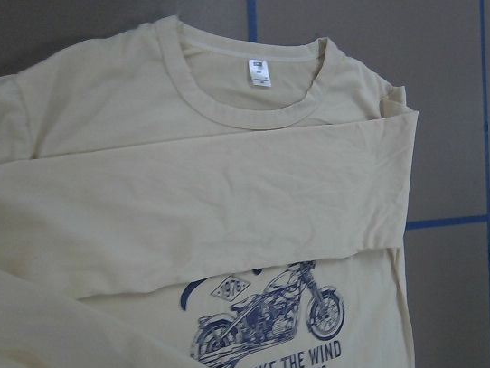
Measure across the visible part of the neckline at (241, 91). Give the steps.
Physical size ~ 8.2 cm
Edge pixels: (236, 126), (249, 41)
Apparent size = sqrt((249 - 236)**2 + (126 - 41)**2) = 86 px
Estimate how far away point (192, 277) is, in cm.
35.1
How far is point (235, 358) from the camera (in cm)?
37.9
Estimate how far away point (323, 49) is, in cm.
44.0
